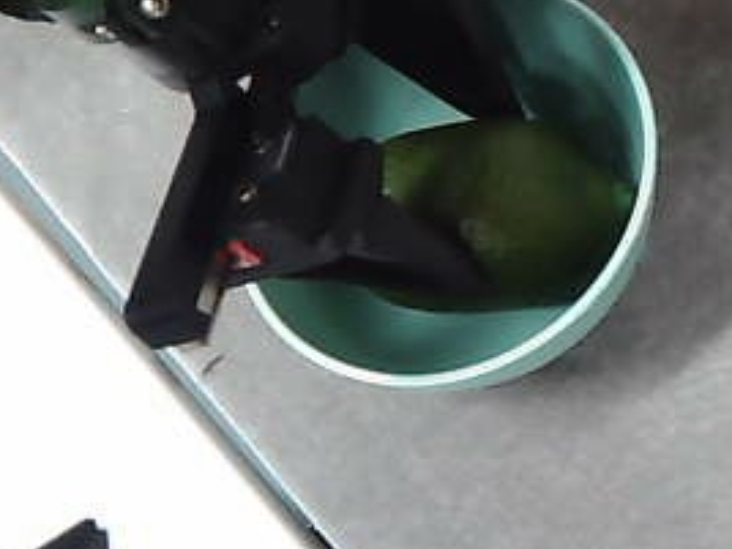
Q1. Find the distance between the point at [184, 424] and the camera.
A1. 39.5cm

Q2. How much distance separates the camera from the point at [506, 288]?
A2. 33.0cm

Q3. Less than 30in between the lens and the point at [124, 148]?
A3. yes

